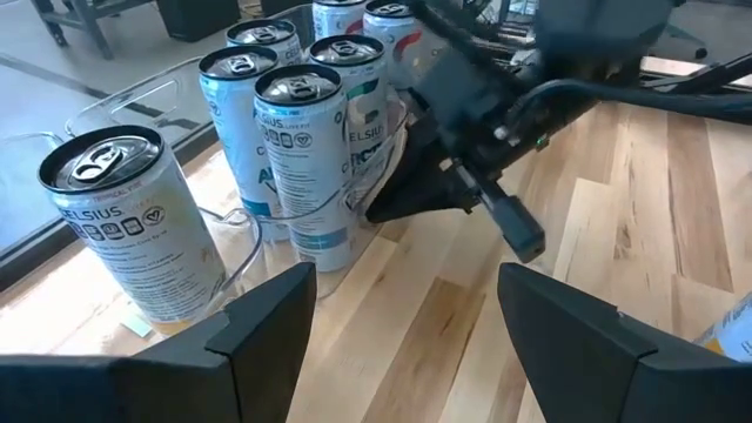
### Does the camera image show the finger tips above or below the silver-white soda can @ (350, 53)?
below

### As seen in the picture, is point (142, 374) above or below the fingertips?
below

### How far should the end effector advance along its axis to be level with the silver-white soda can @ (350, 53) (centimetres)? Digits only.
18

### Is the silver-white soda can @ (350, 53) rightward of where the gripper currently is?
no

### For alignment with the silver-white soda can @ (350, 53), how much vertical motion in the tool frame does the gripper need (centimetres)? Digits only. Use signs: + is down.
-7

